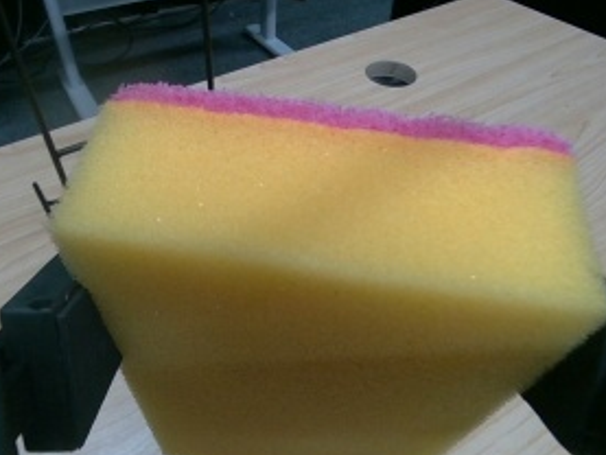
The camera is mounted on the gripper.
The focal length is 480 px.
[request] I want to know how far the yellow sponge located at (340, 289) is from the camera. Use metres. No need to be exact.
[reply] Roughly 0.05 m.
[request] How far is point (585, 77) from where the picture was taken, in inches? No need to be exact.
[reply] 19 in, roughly.
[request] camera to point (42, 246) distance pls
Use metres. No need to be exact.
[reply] 0.30 m, roughly.
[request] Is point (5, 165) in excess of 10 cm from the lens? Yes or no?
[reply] yes
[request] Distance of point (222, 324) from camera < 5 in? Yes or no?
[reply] yes
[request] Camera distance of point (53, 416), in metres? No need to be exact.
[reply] 0.07 m or so.
